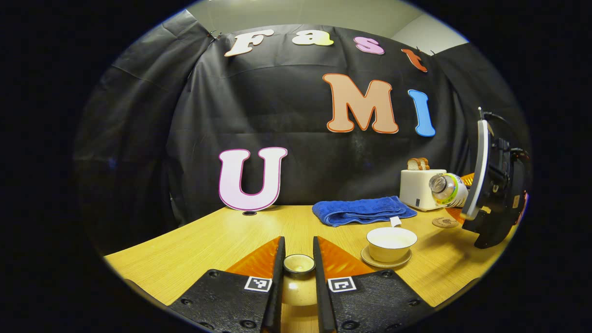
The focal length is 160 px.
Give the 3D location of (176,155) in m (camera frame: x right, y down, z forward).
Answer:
(-0.503, -0.056, 0.509)

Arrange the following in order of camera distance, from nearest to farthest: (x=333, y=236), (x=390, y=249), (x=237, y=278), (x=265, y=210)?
(x=237, y=278)
(x=390, y=249)
(x=333, y=236)
(x=265, y=210)

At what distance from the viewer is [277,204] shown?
2.151ft

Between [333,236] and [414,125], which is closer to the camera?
[333,236]

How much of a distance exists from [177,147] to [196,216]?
0.344 metres

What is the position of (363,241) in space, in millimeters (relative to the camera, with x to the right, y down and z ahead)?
(148, 186, 279)

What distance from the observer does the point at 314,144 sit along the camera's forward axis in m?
0.621

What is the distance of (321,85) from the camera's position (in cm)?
59.5

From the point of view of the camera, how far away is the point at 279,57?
601mm

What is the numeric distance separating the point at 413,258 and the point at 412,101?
0.826m

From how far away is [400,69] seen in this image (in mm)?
588

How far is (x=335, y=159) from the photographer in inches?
24.57

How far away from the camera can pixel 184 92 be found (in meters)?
0.501

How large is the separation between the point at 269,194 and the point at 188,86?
684 millimetres

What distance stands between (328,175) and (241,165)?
0.357 metres

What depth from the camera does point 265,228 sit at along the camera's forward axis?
1.257 feet

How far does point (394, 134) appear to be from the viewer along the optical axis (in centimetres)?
59.3

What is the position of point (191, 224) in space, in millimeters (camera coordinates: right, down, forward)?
(-300, 186, 340)

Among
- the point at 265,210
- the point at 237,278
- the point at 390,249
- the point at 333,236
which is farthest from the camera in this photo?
the point at 265,210

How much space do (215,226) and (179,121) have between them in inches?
20.21

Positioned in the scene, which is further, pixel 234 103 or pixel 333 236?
pixel 234 103

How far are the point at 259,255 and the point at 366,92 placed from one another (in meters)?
0.763
